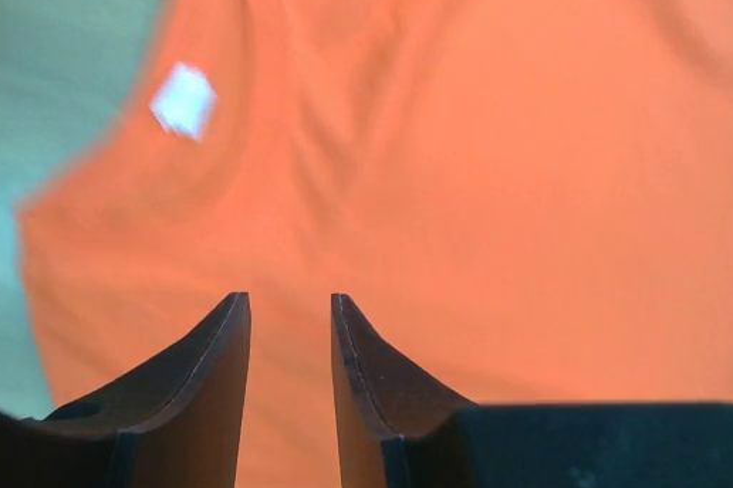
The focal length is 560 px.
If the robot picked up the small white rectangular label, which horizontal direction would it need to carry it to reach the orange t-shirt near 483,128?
right
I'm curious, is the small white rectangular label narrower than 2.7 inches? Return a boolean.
true
